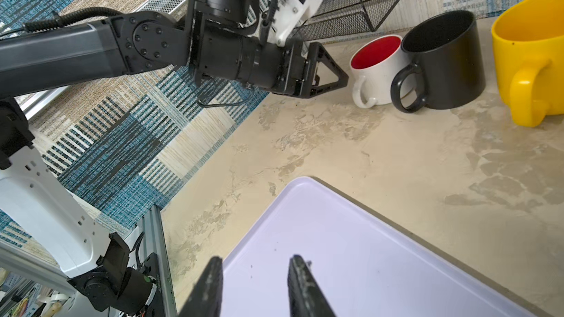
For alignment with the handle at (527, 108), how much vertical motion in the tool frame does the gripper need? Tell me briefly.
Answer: A correction of 12 mm up.
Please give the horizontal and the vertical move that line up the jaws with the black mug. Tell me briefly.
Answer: Just 241 mm right and 45 mm up.
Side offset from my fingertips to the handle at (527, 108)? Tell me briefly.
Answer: I'd say 260 mm right.
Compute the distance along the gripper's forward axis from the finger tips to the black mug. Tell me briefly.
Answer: Around 234 mm forward.
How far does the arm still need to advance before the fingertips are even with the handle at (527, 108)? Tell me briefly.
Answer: 144 mm forward.
